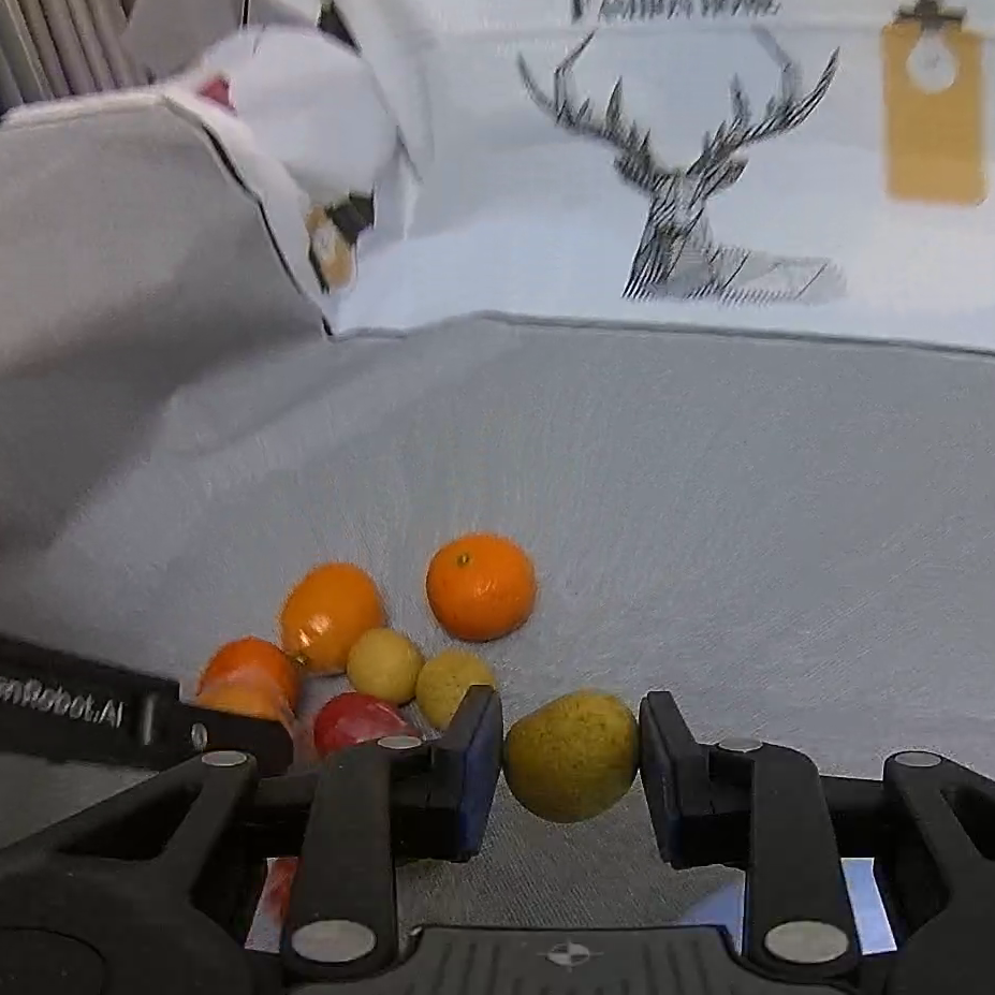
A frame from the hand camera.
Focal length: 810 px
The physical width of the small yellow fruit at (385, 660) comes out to 2.4cm.
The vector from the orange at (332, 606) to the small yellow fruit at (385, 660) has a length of 3.0cm.
